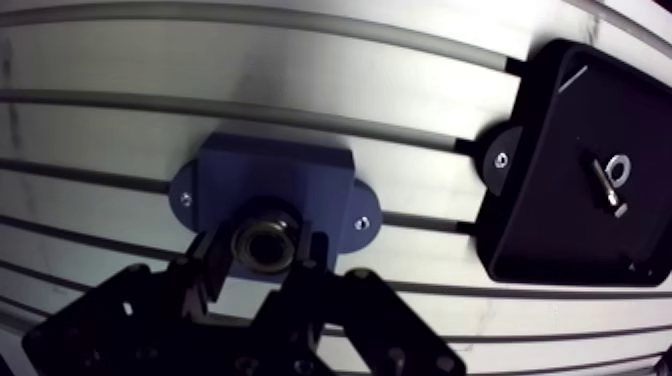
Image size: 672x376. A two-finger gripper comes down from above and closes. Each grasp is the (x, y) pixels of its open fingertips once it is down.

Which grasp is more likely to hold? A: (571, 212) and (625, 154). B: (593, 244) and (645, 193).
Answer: A

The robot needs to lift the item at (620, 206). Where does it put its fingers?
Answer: [[580, 199], [616, 163]]

